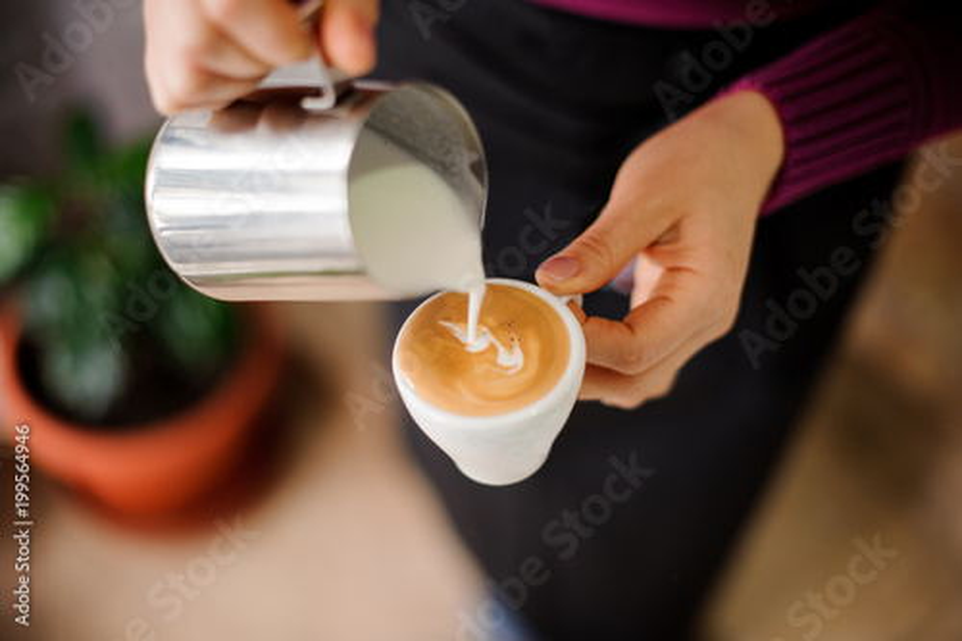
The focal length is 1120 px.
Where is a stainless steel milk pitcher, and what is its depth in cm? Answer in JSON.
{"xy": [295, 183], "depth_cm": 38.6}
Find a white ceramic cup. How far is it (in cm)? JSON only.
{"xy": [510, 430], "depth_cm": 43.1}
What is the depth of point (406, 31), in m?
0.555
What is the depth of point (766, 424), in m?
0.604
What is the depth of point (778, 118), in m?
0.517
